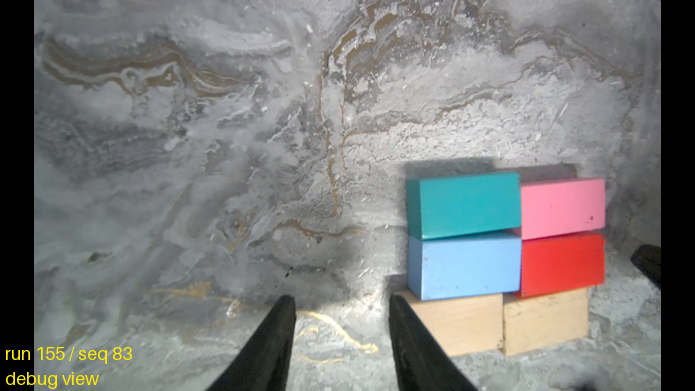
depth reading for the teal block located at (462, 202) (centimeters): 11.4
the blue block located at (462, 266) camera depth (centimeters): 11.5
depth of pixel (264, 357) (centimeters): 6.3
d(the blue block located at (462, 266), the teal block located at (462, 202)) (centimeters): 3.1
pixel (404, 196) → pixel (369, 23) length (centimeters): 8.9
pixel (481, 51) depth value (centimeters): 12.9
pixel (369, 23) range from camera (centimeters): 11.6
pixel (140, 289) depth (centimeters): 10.3
